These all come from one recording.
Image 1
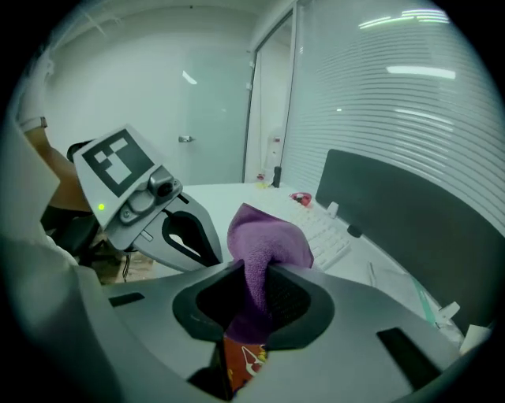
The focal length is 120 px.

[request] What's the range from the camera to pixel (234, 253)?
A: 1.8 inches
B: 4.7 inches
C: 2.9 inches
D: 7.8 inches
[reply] B
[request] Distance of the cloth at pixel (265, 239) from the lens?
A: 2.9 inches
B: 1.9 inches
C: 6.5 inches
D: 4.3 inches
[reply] D
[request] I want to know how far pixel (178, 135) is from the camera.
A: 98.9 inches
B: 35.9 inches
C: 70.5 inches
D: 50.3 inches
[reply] D
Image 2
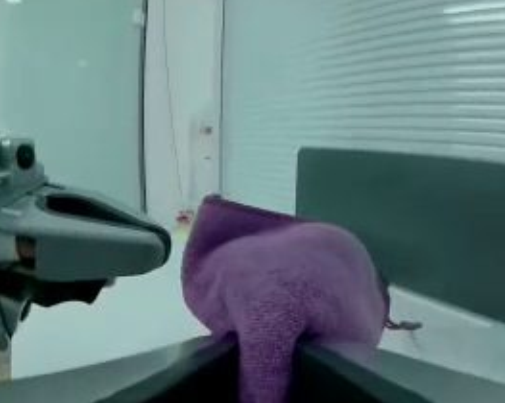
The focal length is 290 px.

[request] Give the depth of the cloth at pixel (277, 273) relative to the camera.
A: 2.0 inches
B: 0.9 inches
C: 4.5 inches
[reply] C
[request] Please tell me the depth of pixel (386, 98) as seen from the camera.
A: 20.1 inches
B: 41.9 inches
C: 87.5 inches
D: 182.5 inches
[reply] A
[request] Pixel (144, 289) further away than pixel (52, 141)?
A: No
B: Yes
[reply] A
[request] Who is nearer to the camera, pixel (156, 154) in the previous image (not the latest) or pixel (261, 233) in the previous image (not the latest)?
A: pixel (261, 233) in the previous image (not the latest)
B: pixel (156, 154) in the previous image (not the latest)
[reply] A
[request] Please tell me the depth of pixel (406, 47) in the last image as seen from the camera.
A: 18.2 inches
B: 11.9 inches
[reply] A
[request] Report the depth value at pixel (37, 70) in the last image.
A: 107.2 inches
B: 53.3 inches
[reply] B
